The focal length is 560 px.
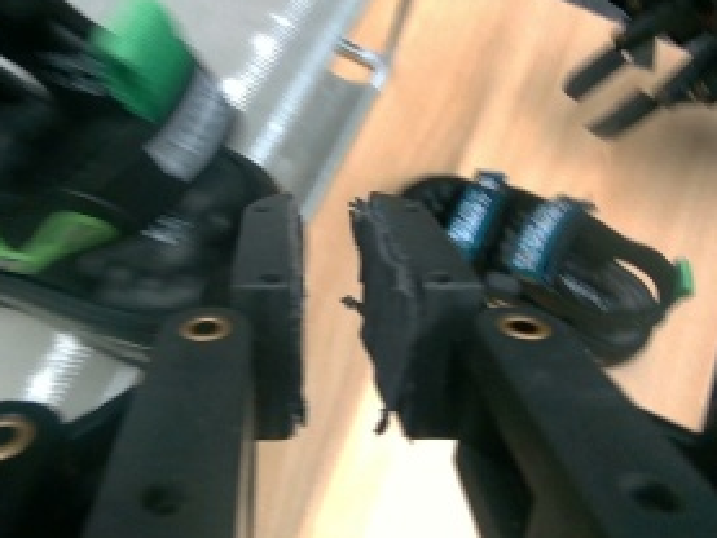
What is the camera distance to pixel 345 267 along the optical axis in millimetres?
399

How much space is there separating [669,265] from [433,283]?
0.308 m

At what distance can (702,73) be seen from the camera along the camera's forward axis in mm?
359

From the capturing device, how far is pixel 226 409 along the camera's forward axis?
0.062 m

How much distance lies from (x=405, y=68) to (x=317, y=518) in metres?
0.347

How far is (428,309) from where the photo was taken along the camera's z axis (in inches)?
3.32

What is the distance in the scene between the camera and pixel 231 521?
49mm

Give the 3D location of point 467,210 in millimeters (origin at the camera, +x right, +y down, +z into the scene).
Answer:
(67, -37, 362)

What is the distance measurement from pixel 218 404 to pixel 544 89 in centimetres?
48.2

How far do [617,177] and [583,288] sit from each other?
132 millimetres

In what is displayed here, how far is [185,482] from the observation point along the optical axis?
2.04 inches

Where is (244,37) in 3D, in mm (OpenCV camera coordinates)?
(-47, -96, 226)

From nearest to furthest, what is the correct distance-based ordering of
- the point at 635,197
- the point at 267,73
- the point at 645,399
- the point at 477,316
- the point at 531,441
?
the point at 531,441
the point at 477,316
the point at 267,73
the point at 645,399
the point at 635,197

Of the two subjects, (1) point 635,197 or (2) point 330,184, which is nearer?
(2) point 330,184

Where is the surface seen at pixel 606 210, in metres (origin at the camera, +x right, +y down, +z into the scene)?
(0.187, -0.045, 0.451)

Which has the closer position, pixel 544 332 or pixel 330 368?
pixel 544 332

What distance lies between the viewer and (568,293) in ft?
1.109

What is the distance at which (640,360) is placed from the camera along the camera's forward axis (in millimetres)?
411

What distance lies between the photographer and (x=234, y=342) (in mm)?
73

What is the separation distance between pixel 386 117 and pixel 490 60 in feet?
0.361

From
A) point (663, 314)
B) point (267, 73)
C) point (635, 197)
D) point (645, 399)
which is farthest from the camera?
point (635, 197)

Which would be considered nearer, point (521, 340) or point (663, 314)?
point (521, 340)

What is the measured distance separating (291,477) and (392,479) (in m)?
0.063
